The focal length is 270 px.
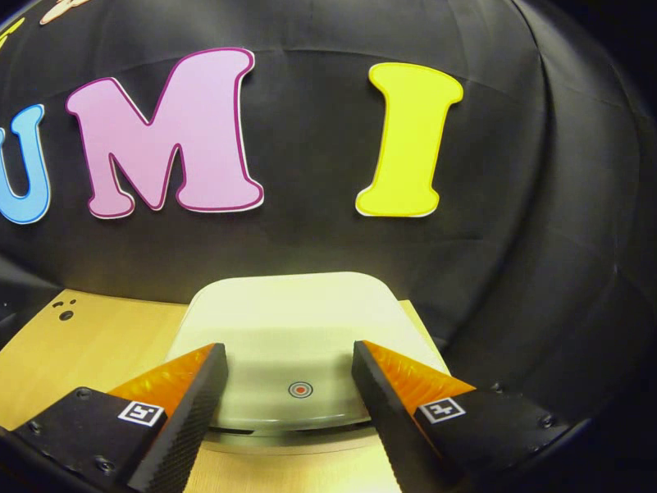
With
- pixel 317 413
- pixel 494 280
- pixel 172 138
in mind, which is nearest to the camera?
pixel 317 413

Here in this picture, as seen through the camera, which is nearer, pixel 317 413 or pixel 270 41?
pixel 317 413

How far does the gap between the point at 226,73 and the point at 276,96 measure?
0.281 feet

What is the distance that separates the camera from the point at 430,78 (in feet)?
1.021

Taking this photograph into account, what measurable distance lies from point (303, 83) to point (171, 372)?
0.398 metres

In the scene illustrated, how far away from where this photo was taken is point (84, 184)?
0.317 metres

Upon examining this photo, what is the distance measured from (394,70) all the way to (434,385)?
1.383ft

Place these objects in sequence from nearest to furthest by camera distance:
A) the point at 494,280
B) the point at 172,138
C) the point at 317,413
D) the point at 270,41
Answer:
the point at 317,413, the point at 270,41, the point at 172,138, the point at 494,280

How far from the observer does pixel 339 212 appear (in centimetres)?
44.8

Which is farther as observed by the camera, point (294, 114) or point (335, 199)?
point (335, 199)

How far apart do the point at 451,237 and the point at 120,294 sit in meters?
0.843

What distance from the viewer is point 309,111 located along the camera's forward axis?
0.336 metres

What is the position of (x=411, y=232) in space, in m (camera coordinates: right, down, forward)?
(0.163, -0.029, 0.499)

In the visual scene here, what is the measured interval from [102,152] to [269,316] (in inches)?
16.42

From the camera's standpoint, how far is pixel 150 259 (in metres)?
0.470

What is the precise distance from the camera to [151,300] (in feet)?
1.899

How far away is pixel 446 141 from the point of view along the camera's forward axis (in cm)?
38.7

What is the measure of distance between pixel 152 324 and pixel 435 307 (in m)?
0.748

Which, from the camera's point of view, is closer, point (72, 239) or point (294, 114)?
point (294, 114)

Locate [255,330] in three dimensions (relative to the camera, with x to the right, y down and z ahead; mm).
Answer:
(-57, 78, 199)

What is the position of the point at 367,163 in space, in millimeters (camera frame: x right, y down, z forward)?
(65, -147, 398)

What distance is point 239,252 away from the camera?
478 mm

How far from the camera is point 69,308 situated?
491 millimetres
